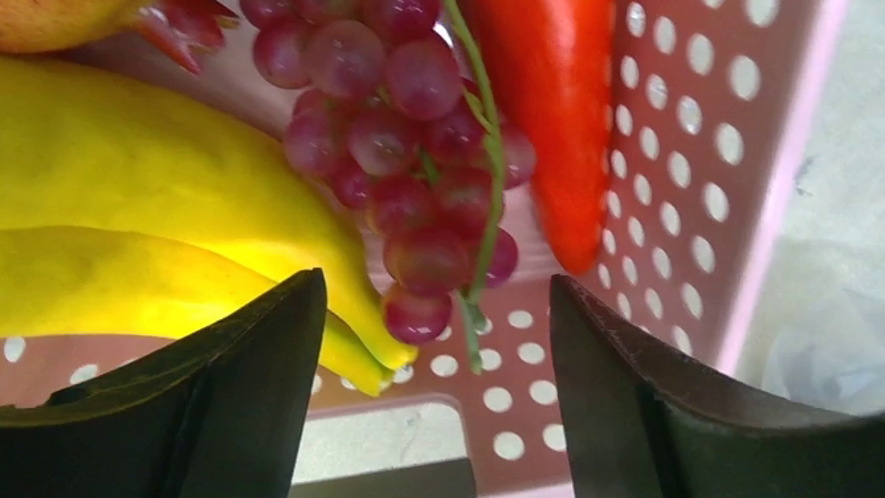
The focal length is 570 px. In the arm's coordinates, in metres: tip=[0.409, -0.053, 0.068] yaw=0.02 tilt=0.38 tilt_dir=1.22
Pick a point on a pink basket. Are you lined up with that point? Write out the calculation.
Pink basket: pixel (743, 133)
Spot straight below the gripper: (436, 282)
Error right in the image ≈ 0.061 m
Error up in the image ≈ 0.047 m
Image right, in the arm's axes = (cos(yaw), sin(yaw)) = (cos(0.02), sin(0.02)) = (1.000, 0.020)
Image up, in the arm's axes = (-sin(yaw), cos(yaw)) = (-0.020, 1.000)
Move = error right * image right + error up * image up = 0.061 * (1.000, 0.020) + 0.047 * (-0.020, 1.000) = (0.060, 0.048) m
Target = tip + move = (0.409, -0.053) + (0.060, 0.048) = (0.469, -0.005) m
Length of the move = sqrt(0.060^2 + 0.048^2) = 0.077 m
Lined up (within 0.02 m)? 0.077 >= 0.02, so no
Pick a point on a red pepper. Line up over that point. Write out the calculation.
Red pepper: pixel (545, 66)
Spot straight below the gripper: (436, 282)
Error right in the image ≈ 0.030 m
Error up in the image ≈ 0.051 m
Image right, in the arm's axes = (cos(yaw), sin(yaw)) = (cos(0.02), sin(0.02)) = (1.000, 0.020)
Image up, in the arm's axes = (-sin(yaw), cos(yaw)) = (-0.020, 1.000)
Move = error right * image right + error up * image up = 0.030 * (1.000, 0.020) + 0.051 * (-0.020, 1.000) = (0.029, 0.052) m
Target = tip + move = (0.409, -0.053) + (0.029, 0.052) = (0.438, -0.001) m
Length of the move = sqrt(0.029^2 + 0.052^2) = 0.060 m
Lined up before the move (within 0.02 m)? 0.060 >= 0.02, so no
